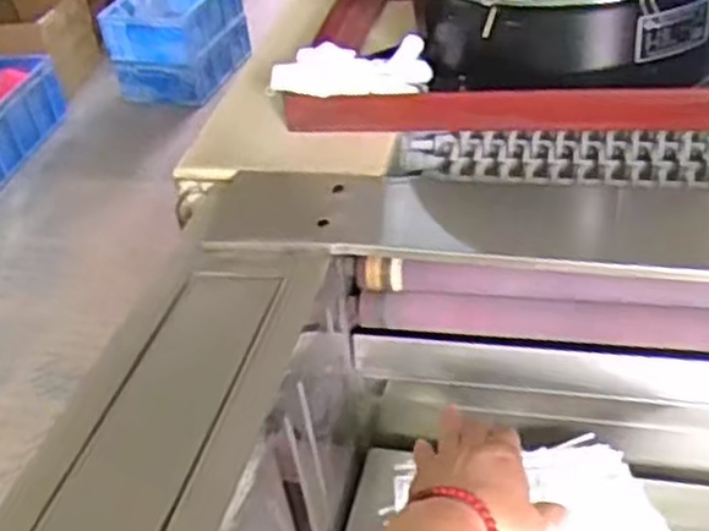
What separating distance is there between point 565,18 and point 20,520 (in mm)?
616

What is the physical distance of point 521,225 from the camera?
844mm

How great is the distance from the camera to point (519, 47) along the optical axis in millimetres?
798

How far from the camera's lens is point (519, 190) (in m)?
0.838

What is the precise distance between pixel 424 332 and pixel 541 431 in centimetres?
14.9

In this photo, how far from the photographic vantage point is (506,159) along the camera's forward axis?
0.862 m

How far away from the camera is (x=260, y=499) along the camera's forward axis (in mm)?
540

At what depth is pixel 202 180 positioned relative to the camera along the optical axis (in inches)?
31.31

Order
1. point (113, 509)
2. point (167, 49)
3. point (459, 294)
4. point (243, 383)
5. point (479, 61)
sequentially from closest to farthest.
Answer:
point (113, 509) < point (243, 383) < point (459, 294) < point (479, 61) < point (167, 49)

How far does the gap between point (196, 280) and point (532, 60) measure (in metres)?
0.382

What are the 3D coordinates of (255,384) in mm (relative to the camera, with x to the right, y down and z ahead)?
(-66, 79, 566)

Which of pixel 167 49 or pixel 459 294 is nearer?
pixel 459 294

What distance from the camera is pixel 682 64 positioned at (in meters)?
0.810

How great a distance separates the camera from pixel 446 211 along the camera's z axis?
847 millimetres

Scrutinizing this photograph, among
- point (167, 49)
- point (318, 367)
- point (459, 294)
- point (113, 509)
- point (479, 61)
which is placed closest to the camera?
point (113, 509)

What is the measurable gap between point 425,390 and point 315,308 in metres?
0.267

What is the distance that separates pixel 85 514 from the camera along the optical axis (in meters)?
0.509

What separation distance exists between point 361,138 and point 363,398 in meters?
0.237

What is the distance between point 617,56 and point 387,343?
1.147 ft

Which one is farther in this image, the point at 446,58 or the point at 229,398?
the point at 446,58

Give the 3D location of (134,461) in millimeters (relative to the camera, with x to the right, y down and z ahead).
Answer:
(-139, 124, 534)

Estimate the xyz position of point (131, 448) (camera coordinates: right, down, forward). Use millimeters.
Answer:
(-143, 117, 543)

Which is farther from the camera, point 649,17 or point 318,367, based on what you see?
point 649,17
